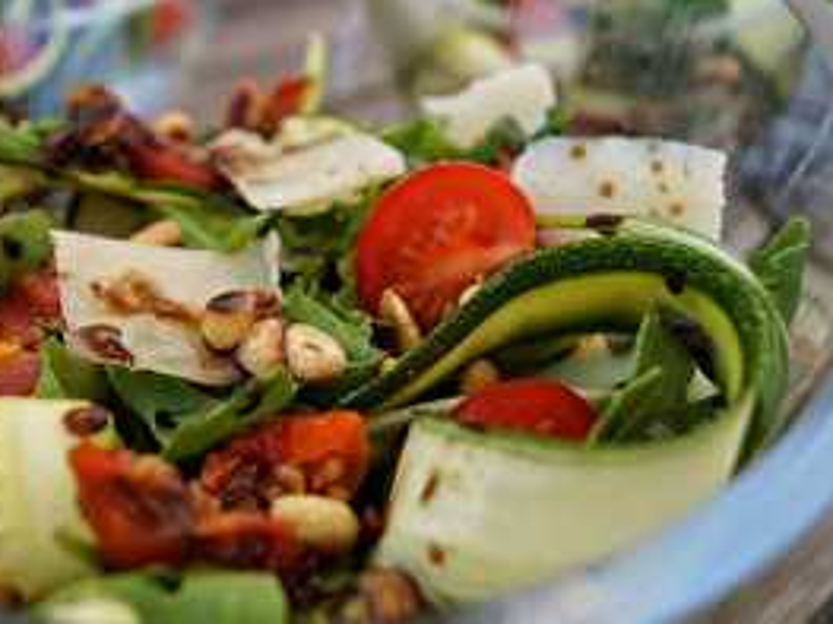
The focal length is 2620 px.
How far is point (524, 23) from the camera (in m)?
0.529
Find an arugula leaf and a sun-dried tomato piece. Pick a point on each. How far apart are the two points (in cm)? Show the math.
Arugula leaf: pixel (197, 407), depth: about 36.0 cm
Sun-dried tomato piece: pixel (289, 460), depth: about 34.4 cm
Gap in the image plane: about 1.4 cm
Depth gap = 36.0 - 34.4 = 1.6 cm
Total distance = sqrt(gap in the image plane^2 + depth gap^2) = sqrt(1.4^2 + 1.6^2) = 2.1 cm
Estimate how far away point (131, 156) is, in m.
0.405
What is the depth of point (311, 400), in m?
0.360
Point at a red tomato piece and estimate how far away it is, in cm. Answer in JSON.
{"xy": [441, 235], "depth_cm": 37.9}
